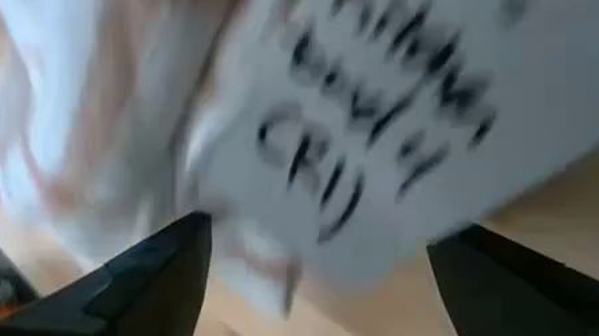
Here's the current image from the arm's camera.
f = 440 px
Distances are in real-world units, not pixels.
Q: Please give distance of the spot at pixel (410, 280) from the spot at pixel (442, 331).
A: 18 millimetres
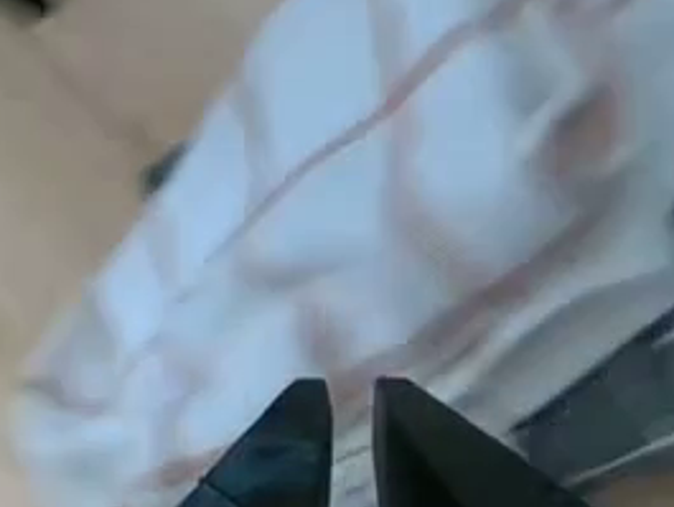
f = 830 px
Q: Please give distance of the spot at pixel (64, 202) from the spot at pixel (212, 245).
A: 190 millimetres
